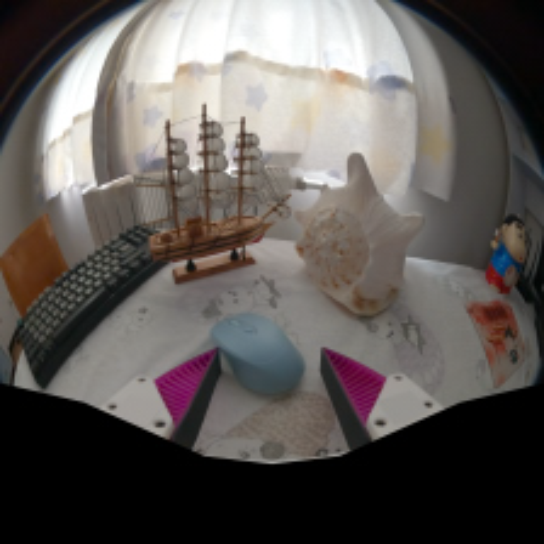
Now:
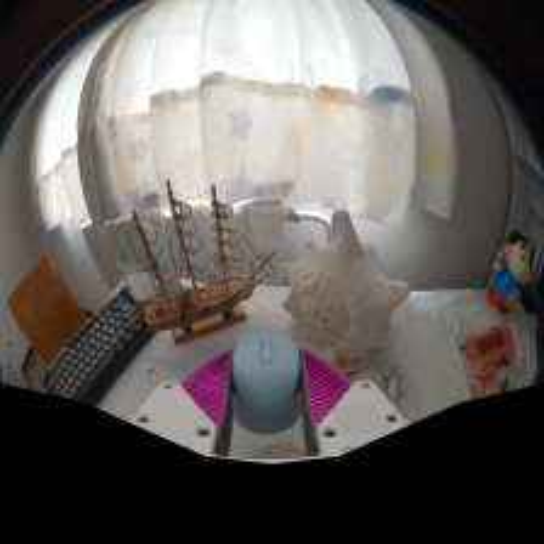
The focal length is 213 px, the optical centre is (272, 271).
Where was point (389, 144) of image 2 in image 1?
[394, 122]
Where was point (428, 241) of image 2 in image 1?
[427, 224]
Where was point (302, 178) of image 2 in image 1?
[311, 148]
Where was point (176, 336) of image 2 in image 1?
[177, 276]
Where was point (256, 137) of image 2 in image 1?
[270, 109]
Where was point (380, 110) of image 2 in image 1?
[385, 94]
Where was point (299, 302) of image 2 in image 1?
[315, 237]
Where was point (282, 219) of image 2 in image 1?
[290, 186]
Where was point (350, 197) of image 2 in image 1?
hidden
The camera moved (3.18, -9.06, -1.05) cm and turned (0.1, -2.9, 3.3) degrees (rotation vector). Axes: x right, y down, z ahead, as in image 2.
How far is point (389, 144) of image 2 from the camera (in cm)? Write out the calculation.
Same point in image 1: (394, 122)
Lens distortion: too large to triangulate
Estimated depth ≈ 31.7 cm
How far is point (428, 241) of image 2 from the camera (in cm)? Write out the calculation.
Same point in image 1: (427, 224)
Lens distortion: too large to triangulate
Estimated depth ≈ 53.6 cm
